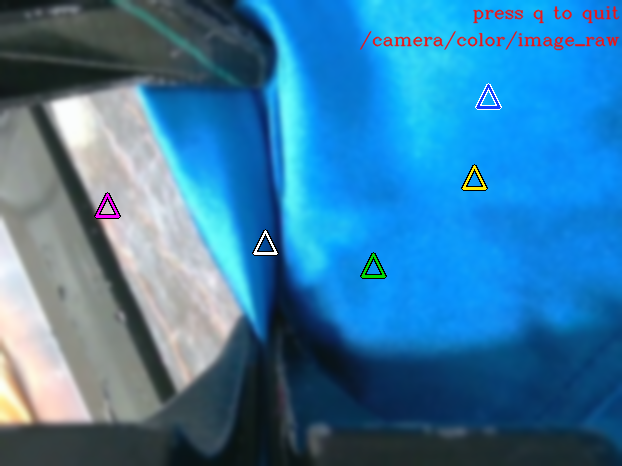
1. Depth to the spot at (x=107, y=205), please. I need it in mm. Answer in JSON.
{"value_mm": 217}
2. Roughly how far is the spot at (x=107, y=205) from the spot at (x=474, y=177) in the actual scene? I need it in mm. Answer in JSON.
{"value_mm": 169}
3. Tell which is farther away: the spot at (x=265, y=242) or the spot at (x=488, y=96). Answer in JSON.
{"value": "spot at (x=265, y=242)"}
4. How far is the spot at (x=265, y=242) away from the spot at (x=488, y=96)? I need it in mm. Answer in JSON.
{"value_mm": 56}
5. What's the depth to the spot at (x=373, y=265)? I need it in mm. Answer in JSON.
{"value_mm": 107}
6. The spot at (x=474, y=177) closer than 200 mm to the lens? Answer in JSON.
{"value": true}
